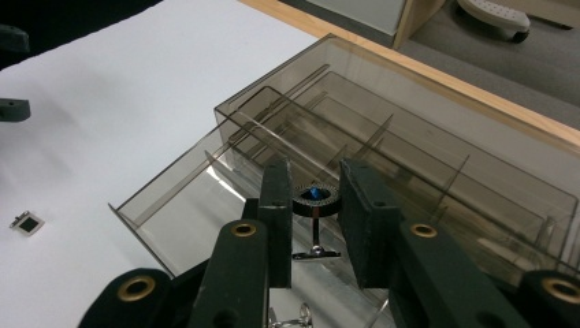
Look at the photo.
Where along the depth axis is the smoky plastic box near 426,137, counting from the camera?
roughly 254 mm
Which is the more faraway one, the spot at pixel 551,45 or the little cufflink near 315,205?
the spot at pixel 551,45
Could you estimate how far the spot at pixel 129,268 is from the camera?
roughly 241 mm
Find the depth of the spot at pixel 383,85.
roughly 257 mm
